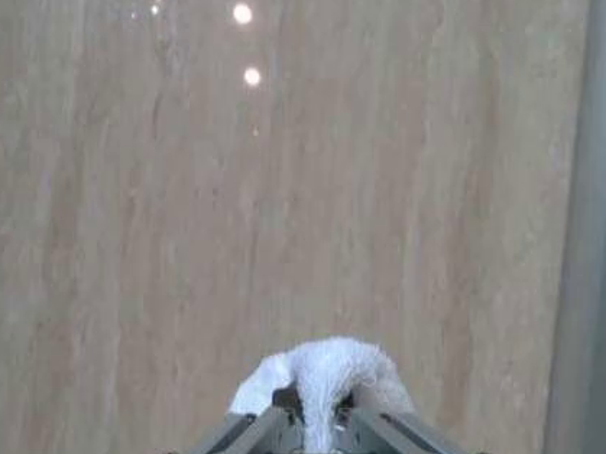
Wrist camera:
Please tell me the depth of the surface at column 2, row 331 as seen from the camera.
34 centimetres

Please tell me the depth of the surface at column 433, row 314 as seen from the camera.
37 centimetres

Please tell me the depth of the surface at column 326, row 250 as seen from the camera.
37 centimetres

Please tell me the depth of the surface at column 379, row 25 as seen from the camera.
38 centimetres

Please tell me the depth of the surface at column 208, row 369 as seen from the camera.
35 centimetres

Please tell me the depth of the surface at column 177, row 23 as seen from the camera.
37 centimetres

